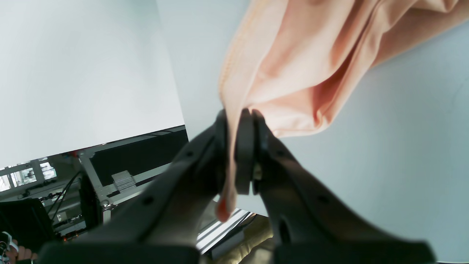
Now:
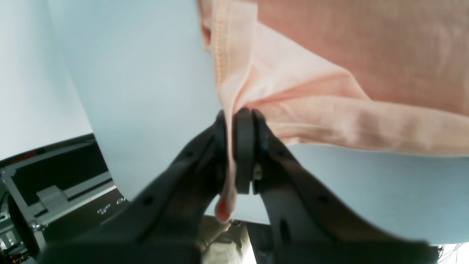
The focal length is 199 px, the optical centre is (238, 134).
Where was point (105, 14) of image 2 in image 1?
[222, 24]
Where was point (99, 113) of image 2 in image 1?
[195, 113]
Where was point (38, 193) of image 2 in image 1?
[113, 176]
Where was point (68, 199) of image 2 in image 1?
[136, 184]
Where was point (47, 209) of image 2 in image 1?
[118, 191]
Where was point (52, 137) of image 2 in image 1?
[142, 129]
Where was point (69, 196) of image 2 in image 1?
[137, 181]
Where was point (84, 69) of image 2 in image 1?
[188, 72]
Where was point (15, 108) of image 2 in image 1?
[120, 101]
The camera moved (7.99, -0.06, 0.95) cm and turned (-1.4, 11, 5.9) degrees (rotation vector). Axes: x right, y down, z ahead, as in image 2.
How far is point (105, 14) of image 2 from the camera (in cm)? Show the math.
In image 1: (222, 24)
Lens distortion: small
Without the rotation = (222, 24) rotated by (1.4, -11, -5.9) degrees = (170, 17)
Shift in x = 170 - 105 = 65 px
Pixels from centre = 170 - 238 = -68 px
Depth = (focal length * move right - pixels from centre * move ahead) / shift = (199 * 7.99 - (-68) * 0.95) / 65 = (1590.01 - (-64.6)) / 65 = 1654.61 / 65 = 25.5 cm
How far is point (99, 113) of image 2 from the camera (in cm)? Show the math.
In image 1: (195, 113)
Lens distortion: small
Without the rotation = (195, 113) rotated by (1.4, -11, -5.9) degrees = (150, 113)
Shift in x = 150 - 99 = 51 px
Pixels from centre = 150 - 238 = -88 px
Depth = (focal length * move right - pixels from centre * move ahead) / shift = (199 * 7.99 - (-88) * 0.95) / 51 = (1590.01 - (-83.6)) / 51 = 1673.61 / 51 = 32.8 cm
